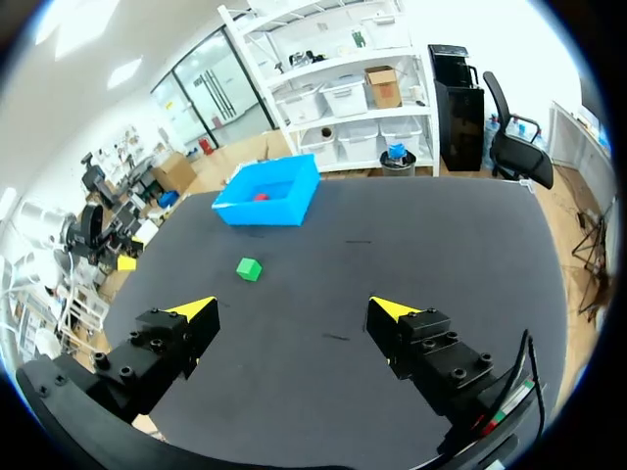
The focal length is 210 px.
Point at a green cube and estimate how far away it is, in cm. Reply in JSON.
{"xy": [250, 269], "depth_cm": 34.9}
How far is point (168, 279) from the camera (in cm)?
45.8
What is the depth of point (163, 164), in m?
2.844
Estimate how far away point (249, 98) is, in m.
3.027
